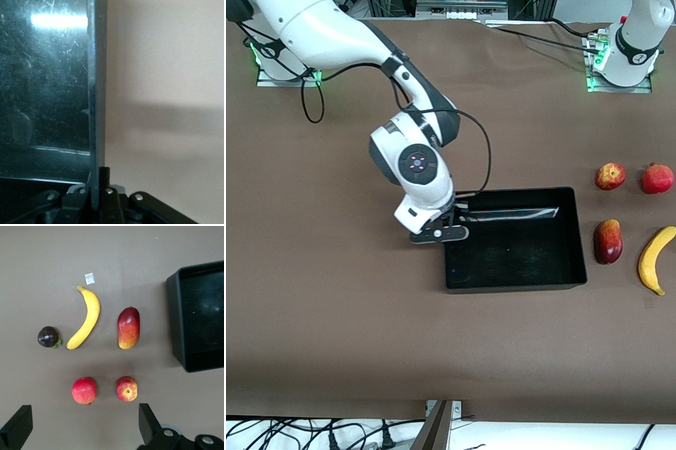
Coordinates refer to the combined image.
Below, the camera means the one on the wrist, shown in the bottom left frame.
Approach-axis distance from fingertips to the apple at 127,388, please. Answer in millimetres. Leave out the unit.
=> 354
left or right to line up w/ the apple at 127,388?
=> right
